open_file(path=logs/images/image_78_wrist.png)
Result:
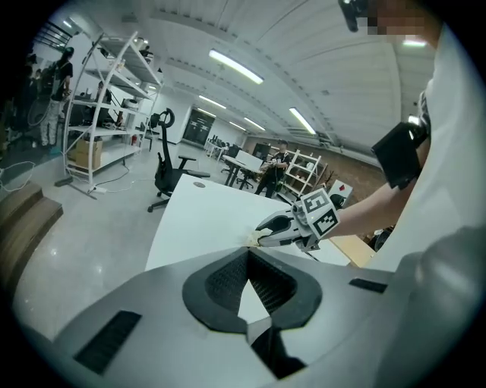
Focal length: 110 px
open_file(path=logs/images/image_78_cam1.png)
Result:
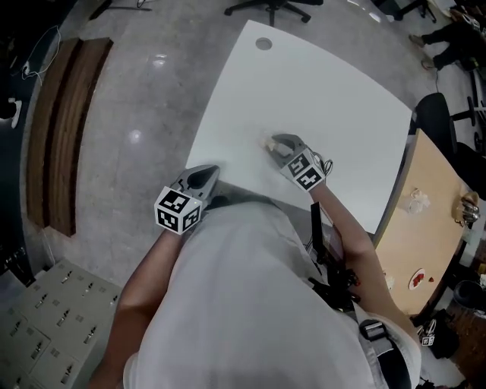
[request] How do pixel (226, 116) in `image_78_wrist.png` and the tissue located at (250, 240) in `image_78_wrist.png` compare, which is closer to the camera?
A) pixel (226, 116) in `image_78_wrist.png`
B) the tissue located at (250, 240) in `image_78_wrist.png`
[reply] B
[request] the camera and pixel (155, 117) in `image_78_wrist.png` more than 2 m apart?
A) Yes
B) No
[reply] A
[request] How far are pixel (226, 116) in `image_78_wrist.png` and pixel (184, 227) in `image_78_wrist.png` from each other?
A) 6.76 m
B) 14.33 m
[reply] A
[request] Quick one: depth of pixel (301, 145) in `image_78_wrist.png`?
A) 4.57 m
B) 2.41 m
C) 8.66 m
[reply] A
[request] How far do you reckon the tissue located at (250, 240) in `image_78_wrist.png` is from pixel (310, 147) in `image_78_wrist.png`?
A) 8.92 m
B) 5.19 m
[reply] B
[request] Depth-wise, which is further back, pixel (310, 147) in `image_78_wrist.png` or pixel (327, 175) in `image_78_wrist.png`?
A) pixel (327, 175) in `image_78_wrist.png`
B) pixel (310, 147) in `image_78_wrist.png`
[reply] B
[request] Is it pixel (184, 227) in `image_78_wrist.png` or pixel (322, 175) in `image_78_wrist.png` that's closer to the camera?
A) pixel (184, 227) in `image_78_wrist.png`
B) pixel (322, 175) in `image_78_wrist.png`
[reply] A
